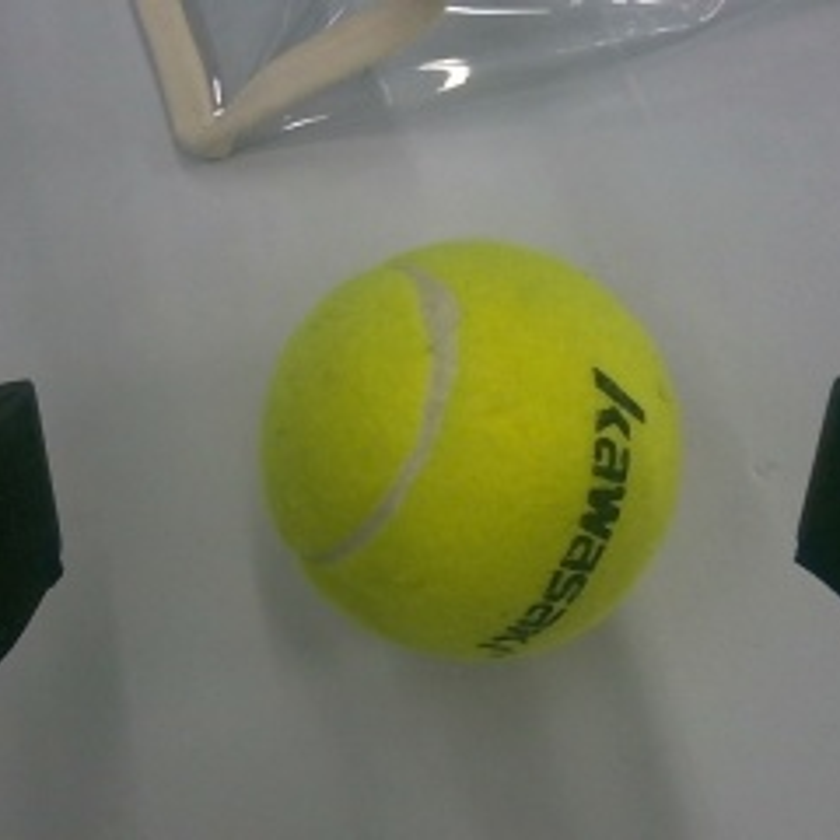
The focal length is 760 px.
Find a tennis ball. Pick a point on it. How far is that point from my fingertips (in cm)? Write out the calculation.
Where the fingertips would meet: at (433, 464), depth ≈ 11.2 cm
Tennis ball: at (470, 428), depth ≈ 9.5 cm
Ahead = object depth - fingertip depth = 9.5 - 11.2 = -1.7 cm
Right of the fingertips ≈ 0.3 cm
Down from the fingertips ≈ -0.5 cm
Straight-line distance = √(ahead² + right² + down²) = √((-1.7)² + 0.3² + (-0.5)²) = 1.8 cm
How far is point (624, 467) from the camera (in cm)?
9.9
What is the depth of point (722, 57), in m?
0.183
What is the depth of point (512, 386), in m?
0.096
